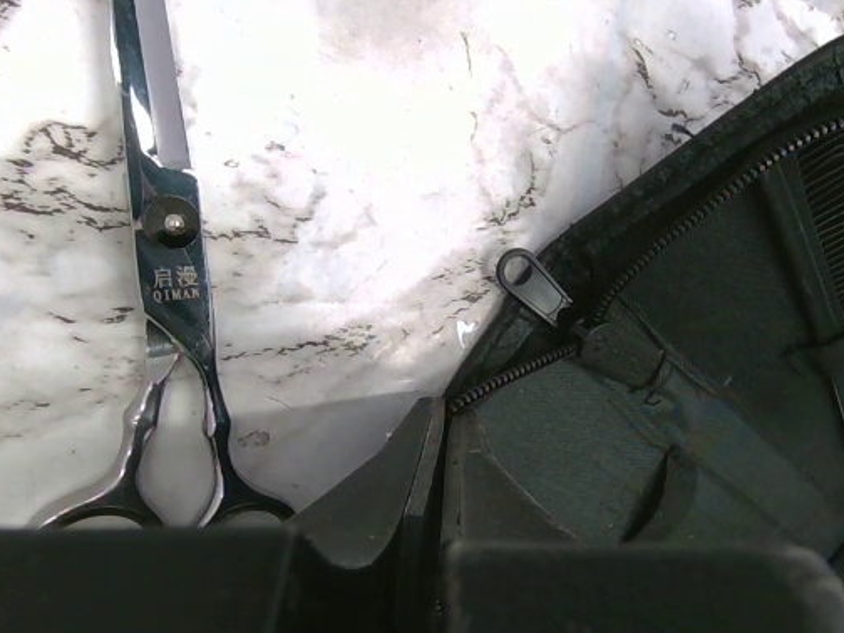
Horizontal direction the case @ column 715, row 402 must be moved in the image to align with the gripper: left.
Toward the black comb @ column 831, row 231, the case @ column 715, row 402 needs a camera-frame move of 0.6in to the right, 1.8in up and 1.5in back.
